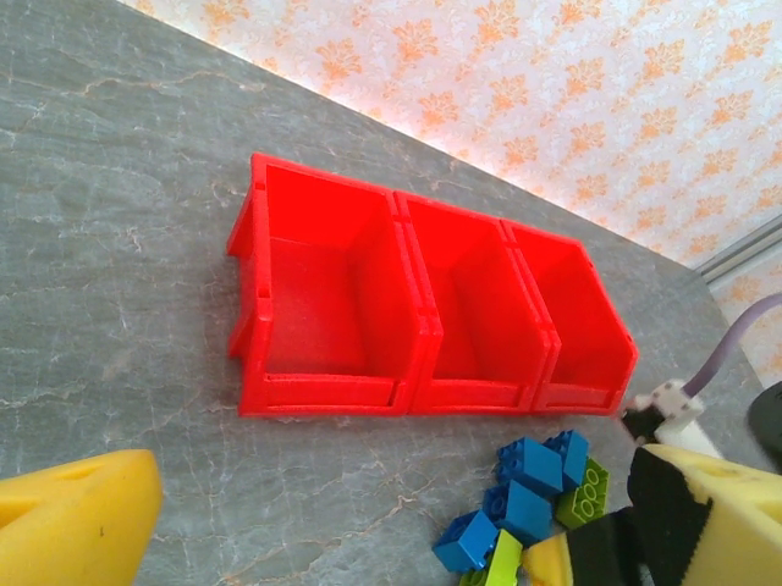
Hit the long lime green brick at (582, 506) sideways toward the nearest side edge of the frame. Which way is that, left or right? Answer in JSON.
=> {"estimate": "right"}
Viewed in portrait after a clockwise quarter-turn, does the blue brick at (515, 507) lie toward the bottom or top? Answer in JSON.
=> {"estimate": "bottom"}
